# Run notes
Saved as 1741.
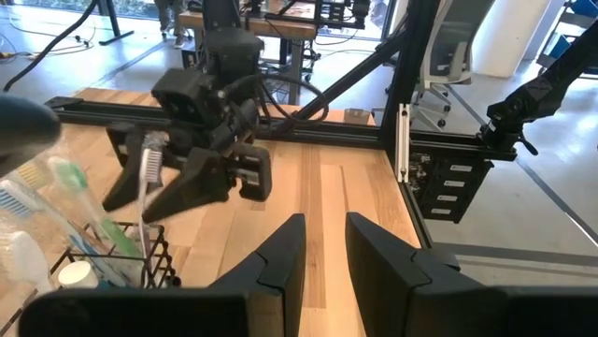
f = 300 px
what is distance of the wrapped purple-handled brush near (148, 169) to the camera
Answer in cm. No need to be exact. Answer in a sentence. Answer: It's about 28cm away.
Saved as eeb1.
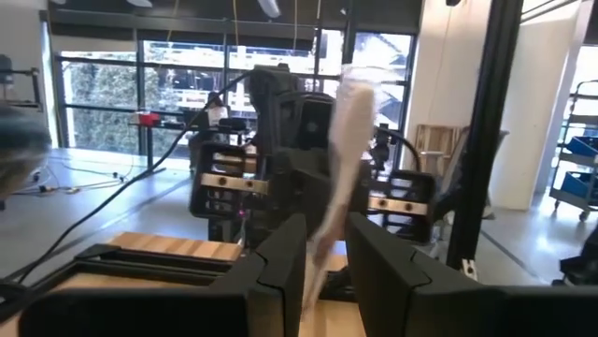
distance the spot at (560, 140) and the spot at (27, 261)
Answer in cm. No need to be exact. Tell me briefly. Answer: Straight line: 547cm.
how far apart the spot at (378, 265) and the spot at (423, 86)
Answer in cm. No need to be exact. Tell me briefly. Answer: Roughly 464cm in a straight line.
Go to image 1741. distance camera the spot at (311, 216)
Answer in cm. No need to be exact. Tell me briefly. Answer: 46cm or so.
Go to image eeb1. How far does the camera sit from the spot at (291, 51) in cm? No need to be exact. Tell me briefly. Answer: Close to 425cm.
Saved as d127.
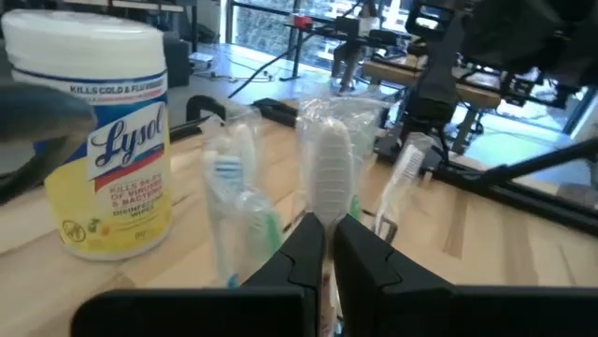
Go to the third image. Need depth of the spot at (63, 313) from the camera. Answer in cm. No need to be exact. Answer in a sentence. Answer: The camera is 24cm from the spot at (63, 313).
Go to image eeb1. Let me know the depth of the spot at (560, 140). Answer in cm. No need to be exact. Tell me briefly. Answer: About 374cm from the camera.
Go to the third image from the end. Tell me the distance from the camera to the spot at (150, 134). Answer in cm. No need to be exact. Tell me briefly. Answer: Roughly 30cm from the viewpoint.
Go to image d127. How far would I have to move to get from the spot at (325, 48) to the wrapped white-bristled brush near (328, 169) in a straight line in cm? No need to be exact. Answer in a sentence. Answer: That's roughly 482cm.
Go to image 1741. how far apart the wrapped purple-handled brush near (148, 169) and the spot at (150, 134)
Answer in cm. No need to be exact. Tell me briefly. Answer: Straight line: 4cm.
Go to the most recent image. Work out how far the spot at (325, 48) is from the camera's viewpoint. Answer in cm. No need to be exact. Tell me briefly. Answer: 454cm.
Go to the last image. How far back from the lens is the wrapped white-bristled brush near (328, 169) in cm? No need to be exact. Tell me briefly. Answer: Somewhere near 9cm.
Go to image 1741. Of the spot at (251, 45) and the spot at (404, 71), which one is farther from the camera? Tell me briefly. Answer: The spot at (404, 71), by depth.
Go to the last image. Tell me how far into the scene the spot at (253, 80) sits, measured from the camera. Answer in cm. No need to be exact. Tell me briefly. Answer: 408cm.
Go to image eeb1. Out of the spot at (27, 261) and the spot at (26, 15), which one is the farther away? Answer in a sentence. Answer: The spot at (26, 15) is the farther one.
